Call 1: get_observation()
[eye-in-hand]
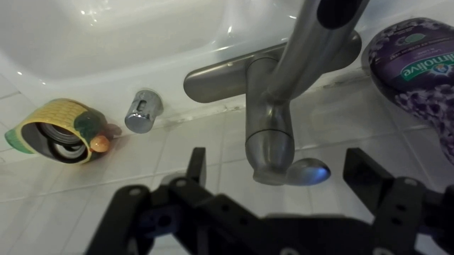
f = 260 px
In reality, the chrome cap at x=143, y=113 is 0.04 m wide.
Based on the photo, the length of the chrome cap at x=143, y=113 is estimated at 0.07 m.
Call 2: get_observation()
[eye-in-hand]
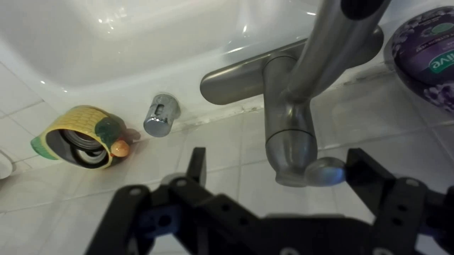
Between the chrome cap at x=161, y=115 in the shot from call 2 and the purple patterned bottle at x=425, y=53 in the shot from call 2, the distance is 0.33 m.
